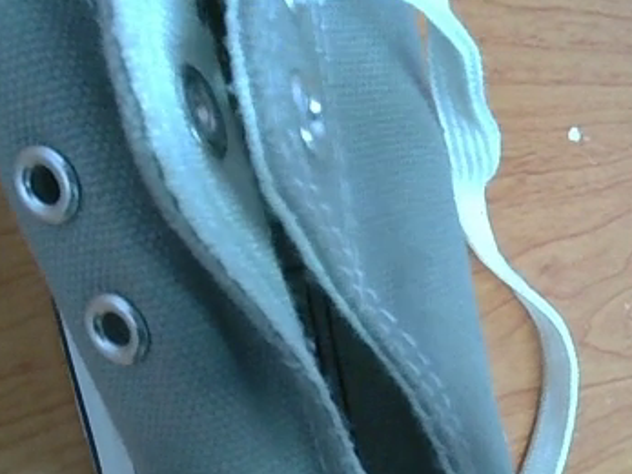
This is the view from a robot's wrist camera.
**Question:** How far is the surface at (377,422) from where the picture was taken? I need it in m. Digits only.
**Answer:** 0.080

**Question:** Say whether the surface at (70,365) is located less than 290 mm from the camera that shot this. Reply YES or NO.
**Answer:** YES

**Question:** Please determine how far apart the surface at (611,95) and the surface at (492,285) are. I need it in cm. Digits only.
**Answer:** 7.0

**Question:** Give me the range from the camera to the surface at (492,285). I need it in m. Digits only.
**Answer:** 0.174

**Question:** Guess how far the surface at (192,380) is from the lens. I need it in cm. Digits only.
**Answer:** 7.9

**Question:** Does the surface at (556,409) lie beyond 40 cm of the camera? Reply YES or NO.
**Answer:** NO

